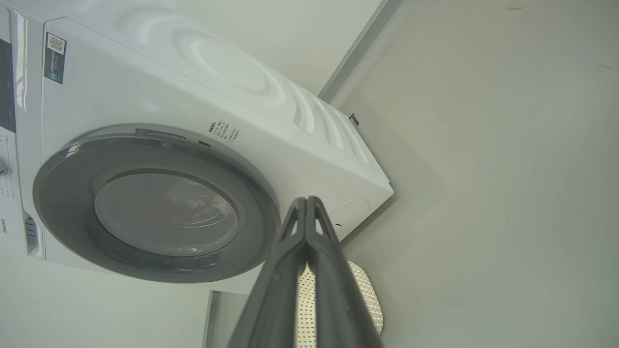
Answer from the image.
Point (x=530, y=203) is at a depth of 13.0 in.
Point (x=39, y=133) lies at roughly 11.9 in from the camera.
The vector from point (x=39, y=133) to point (x=530, y=203) has a length of 26.8 in.
